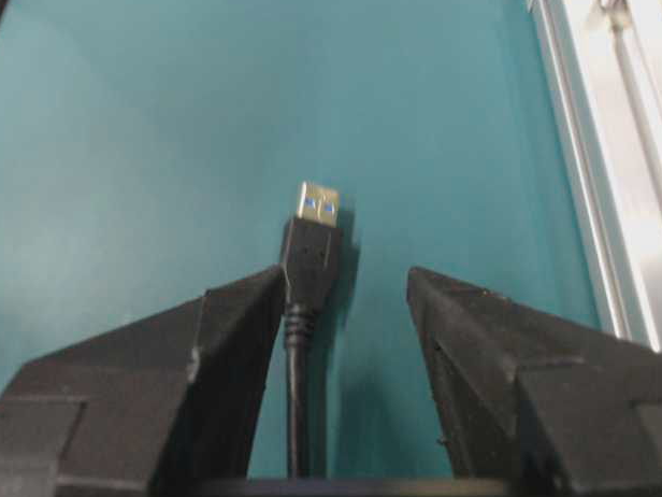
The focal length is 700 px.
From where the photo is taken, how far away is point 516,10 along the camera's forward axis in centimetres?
24.6

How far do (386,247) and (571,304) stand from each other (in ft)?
0.17

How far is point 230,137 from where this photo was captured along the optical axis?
0.23 m

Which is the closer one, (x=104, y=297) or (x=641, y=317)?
(x=641, y=317)

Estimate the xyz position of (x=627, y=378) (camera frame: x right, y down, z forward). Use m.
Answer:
(0.033, 0.015, 0.078)

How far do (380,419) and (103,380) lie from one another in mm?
107

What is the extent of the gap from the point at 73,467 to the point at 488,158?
0.17 meters

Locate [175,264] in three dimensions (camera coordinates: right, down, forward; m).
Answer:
(-0.045, 0.004, 0.201)

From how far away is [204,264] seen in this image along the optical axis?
200 mm

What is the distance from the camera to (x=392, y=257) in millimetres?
197

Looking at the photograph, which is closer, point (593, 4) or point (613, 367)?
point (613, 367)

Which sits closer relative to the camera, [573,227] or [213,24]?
[573,227]

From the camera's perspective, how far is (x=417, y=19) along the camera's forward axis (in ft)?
0.81

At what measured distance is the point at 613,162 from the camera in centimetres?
18.8

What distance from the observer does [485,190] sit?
0.679ft

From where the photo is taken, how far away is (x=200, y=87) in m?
0.24

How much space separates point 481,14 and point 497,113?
4.6 cm

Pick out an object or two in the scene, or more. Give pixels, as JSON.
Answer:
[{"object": "wire", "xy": [298, 385]}]
